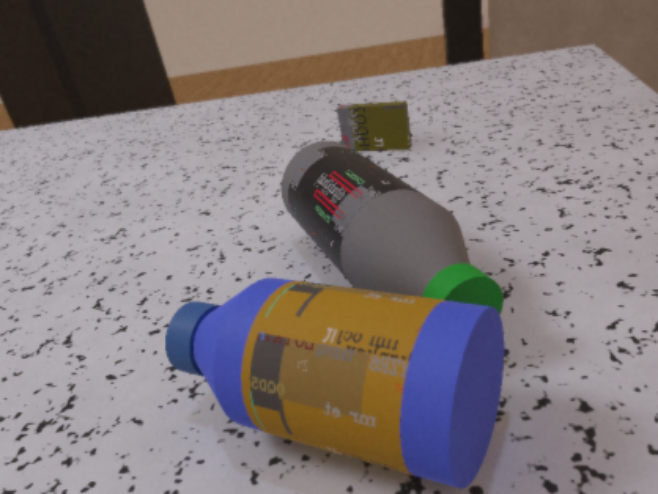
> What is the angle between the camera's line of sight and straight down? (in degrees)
63
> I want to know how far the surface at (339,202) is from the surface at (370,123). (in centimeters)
22.1
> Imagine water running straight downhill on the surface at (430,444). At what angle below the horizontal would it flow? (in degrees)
79
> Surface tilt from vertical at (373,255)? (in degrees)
29
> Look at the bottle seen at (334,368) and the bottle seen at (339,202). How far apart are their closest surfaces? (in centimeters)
0.5
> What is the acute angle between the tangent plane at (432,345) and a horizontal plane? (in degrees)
21
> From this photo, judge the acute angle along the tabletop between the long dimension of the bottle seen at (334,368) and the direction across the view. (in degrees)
29
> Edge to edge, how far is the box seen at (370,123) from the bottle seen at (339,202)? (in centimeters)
11.8
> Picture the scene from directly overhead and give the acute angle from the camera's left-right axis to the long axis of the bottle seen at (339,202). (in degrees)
70
